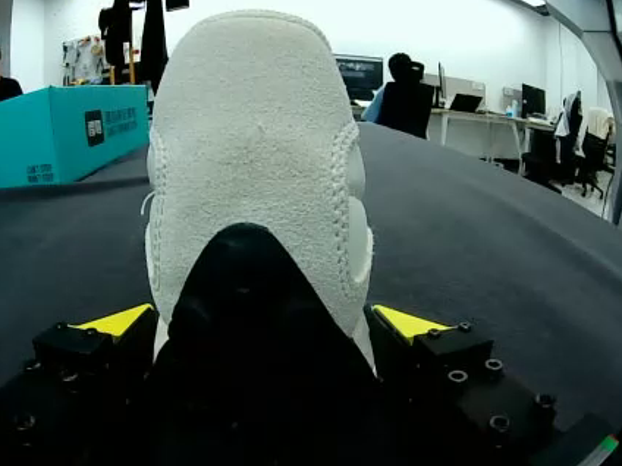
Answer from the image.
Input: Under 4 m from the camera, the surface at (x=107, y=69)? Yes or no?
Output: yes
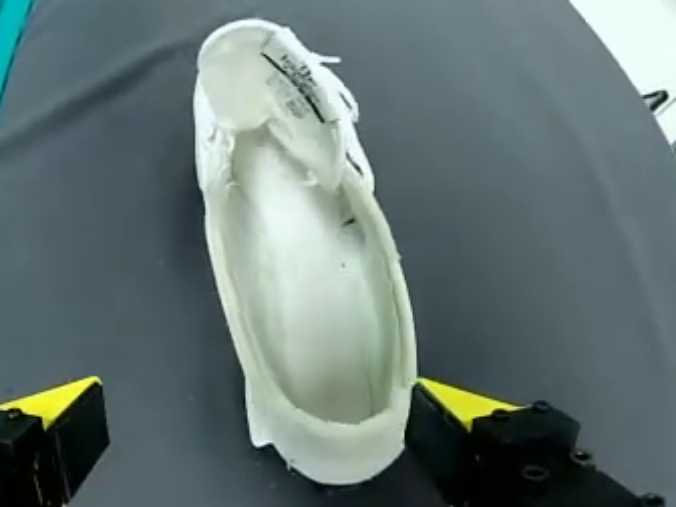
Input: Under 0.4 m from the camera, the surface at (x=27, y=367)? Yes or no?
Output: yes
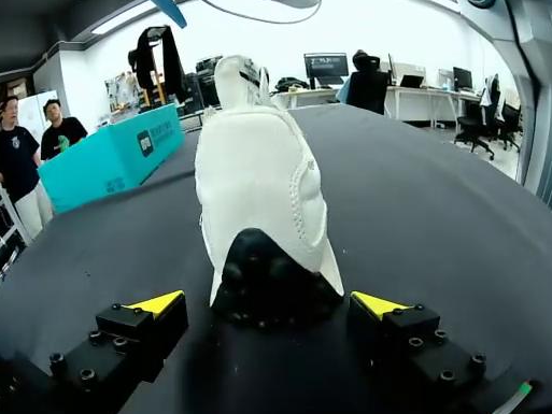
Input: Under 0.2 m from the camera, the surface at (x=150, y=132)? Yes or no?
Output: no
